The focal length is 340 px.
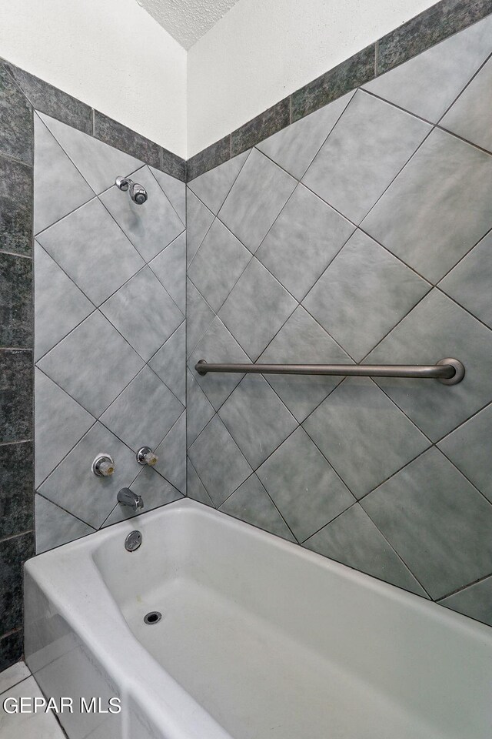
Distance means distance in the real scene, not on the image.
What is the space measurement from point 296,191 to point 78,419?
1.01m

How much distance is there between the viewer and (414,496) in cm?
88

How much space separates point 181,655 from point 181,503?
0.50m

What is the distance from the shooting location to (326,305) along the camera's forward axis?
3.36ft

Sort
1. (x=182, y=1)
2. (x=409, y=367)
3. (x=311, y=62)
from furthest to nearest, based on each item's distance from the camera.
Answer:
(x=182, y=1)
(x=311, y=62)
(x=409, y=367)

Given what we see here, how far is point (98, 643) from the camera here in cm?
70

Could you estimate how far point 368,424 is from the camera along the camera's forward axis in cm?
95

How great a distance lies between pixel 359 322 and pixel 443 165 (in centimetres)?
41

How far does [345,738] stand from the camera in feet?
2.65

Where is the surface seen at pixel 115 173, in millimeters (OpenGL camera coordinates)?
(-458, 688, -1213)

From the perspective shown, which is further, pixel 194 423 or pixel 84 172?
pixel 194 423

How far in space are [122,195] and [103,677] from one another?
135cm

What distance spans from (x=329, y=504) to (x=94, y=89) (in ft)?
5.08

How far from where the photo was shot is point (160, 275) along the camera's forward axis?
1368mm

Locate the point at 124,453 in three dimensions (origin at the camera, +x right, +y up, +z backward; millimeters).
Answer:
(-444, -309, -1265)

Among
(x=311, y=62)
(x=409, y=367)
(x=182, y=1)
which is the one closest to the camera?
(x=409, y=367)

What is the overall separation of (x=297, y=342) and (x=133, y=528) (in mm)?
887

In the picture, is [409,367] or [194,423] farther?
[194,423]

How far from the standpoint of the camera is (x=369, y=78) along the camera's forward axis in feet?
3.05

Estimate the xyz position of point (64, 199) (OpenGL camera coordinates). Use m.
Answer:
(-0.57, 0.53, -1.08)

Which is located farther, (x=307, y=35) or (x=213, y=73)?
(x=213, y=73)

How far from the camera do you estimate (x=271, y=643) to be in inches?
42.3

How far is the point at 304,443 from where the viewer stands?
109 centimetres
